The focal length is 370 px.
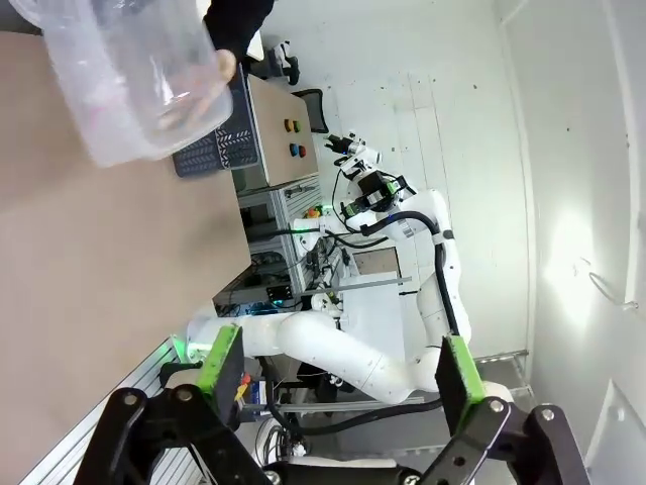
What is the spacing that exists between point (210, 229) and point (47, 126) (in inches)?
20.30

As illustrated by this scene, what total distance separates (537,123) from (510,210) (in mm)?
893

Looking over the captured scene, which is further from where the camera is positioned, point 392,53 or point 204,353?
point 392,53

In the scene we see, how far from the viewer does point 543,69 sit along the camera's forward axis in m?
2.330

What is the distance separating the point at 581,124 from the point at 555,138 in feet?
1.350

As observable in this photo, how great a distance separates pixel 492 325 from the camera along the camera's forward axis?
354.6cm

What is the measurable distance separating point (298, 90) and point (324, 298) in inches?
86.57

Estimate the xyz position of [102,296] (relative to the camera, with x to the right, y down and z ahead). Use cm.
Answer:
(-36.8, 8.1, 53.2)

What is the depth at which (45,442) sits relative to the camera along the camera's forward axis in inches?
13.84

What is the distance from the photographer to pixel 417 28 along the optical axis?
2.943 meters

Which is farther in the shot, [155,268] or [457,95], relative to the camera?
[457,95]

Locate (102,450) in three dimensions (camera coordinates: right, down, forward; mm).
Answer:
(-56, 52, 71)

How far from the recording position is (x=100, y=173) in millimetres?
555

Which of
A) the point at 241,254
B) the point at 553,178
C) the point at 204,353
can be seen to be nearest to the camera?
the point at 204,353

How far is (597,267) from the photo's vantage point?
2135 millimetres

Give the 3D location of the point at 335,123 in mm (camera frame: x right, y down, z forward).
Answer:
(123, -1188, 3379)

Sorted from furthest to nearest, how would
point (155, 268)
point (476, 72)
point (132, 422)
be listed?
point (476, 72)
point (155, 268)
point (132, 422)

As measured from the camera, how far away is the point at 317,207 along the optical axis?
7.941 feet

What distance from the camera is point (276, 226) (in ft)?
6.622

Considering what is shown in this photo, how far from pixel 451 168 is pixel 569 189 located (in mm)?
1151

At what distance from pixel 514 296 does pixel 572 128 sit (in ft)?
6.135

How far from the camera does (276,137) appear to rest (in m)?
1.976

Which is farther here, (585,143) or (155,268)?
(585,143)
